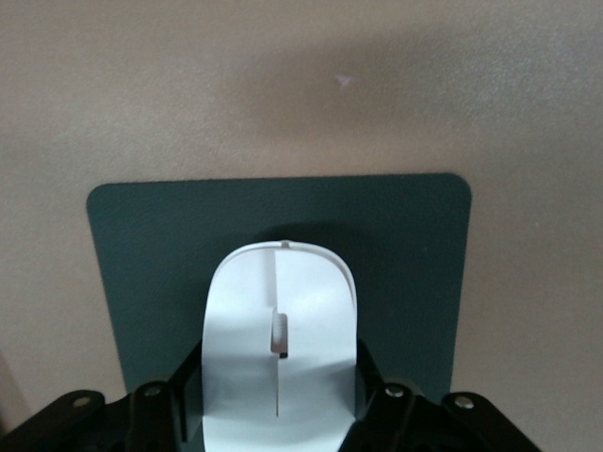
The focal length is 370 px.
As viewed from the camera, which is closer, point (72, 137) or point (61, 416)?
point (61, 416)

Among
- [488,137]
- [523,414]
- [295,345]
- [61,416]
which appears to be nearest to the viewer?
[61,416]

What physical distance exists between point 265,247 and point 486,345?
0.124 meters

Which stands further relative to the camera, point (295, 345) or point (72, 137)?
point (72, 137)

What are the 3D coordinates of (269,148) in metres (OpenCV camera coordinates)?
(-0.014, -0.033, 0.149)

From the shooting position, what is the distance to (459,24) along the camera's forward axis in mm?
135

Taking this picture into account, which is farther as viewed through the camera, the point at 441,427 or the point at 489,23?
the point at 489,23

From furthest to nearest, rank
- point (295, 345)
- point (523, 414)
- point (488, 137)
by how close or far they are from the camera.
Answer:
1. point (523, 414)
2. point (488, 137)
3. point (295, 345)

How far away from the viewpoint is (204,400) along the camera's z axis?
12.7 cm

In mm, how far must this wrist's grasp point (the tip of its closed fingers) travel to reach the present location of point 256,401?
40

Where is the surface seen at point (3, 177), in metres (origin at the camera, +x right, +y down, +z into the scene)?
(-0.128, -0.022, 0.154)

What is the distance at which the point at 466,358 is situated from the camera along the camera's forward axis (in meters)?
0.177

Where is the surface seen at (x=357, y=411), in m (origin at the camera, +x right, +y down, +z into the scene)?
(0.019, 0.067, 0.133)

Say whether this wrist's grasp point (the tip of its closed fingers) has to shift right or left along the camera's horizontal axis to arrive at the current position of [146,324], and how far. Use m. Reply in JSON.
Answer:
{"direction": "left", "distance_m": 0.065}

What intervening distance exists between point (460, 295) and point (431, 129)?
0.249 feet

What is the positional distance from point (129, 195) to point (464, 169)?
14.1cm

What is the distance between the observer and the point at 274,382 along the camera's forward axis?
0.408 ft

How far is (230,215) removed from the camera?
0.513 feet

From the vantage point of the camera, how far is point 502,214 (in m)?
0.156

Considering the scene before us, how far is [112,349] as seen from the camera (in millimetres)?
178

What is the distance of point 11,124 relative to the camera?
5.80 inches

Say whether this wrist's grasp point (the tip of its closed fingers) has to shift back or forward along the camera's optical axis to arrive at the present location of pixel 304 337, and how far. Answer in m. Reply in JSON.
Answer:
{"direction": "back", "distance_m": 0.041}

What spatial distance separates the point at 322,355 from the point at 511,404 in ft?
0.412

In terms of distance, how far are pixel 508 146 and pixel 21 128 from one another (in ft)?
0.653

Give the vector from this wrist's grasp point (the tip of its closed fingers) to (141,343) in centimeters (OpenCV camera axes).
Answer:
(-6.9, -0.7, 1.2)

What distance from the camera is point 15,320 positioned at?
17.4cm

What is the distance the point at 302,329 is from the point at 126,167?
9.9cm
